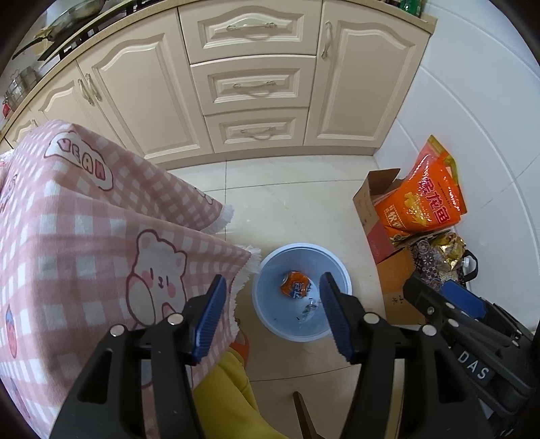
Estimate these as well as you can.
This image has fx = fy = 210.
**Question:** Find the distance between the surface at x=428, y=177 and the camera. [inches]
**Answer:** 21.2 in.

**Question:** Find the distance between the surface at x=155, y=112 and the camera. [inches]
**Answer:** 24.0 in.

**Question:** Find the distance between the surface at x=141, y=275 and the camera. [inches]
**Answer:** 4.5 in.

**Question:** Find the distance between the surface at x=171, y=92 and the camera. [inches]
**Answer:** 21.8 in.

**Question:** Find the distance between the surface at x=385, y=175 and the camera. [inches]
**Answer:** 29.3 in.

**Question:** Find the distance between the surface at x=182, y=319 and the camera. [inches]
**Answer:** 2.9 in.

